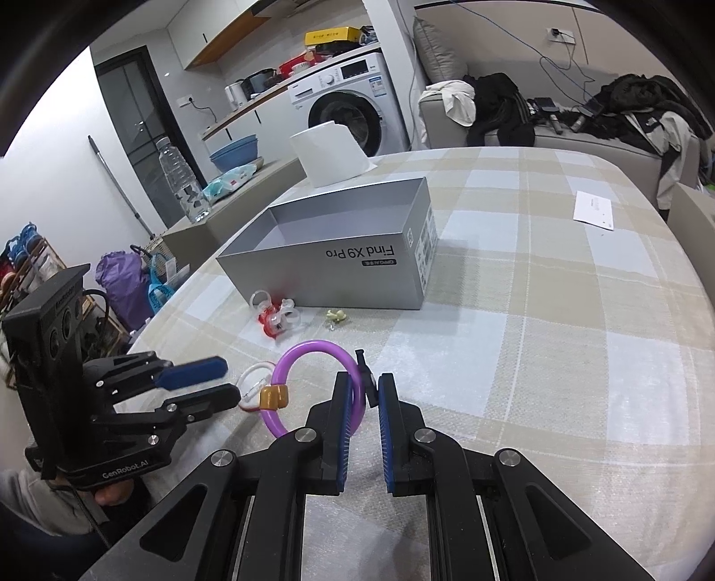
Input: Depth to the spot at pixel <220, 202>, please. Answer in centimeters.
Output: ~54.7 centimeters
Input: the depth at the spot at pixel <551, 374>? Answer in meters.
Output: ~0.129 meters
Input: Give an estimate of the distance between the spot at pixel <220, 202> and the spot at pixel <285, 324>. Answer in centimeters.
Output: ~50.1 centimeters
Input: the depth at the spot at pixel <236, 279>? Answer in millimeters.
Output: ~244 millimeters
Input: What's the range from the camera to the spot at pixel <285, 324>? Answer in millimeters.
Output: ~220 millimeters
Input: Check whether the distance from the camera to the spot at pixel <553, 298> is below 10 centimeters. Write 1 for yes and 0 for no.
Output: 0
